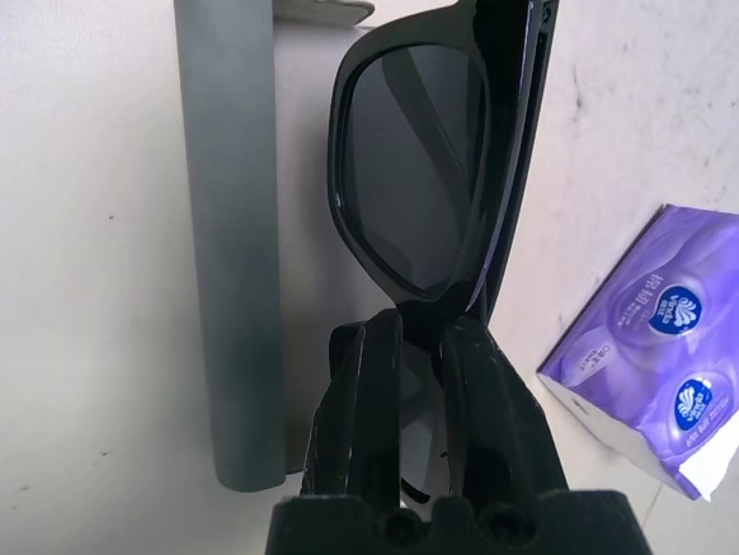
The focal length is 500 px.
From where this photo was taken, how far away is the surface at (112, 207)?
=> about 14.6 centimeters
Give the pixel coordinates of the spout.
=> not in this picture
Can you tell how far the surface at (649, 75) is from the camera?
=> about 24.1 centimeters
